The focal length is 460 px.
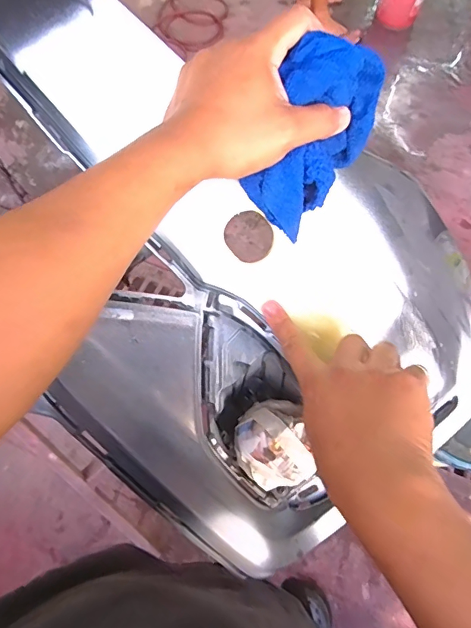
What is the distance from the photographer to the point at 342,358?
1.202ft

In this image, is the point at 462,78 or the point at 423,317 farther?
the point at 462,78

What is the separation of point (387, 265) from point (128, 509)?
1111 millimetres

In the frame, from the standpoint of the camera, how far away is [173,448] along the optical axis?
1.401ft

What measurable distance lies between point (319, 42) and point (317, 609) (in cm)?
121.8

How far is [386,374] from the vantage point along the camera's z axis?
33.5 centimetres

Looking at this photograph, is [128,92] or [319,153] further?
[128,92]

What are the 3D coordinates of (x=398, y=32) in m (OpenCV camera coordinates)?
(0.835, -1.440, 2.332)

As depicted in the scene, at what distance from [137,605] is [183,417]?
6.11 inches

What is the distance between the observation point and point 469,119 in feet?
6.675

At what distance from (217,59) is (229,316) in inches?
8.15

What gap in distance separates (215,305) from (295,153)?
5.73 inches

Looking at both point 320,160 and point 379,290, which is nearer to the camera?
point 320,160

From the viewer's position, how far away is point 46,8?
1.319 feet

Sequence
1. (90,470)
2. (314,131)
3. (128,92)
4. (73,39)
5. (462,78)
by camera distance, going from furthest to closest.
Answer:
1. (462,78)
2. (90,470)
3. (128,92)
4. (73,39)
5. (314,131)

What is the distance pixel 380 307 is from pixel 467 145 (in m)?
1.878

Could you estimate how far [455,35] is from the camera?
2.345 m

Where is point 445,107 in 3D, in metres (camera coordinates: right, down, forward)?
(0.947, -0.929, 2.055)

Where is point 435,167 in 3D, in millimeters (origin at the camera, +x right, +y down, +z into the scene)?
(827, -606, 1884)

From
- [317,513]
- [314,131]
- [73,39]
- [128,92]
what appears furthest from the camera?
[317,513]

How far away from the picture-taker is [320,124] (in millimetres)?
337

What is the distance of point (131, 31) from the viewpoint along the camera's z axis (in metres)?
0.426

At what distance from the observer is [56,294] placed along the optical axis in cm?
25.1
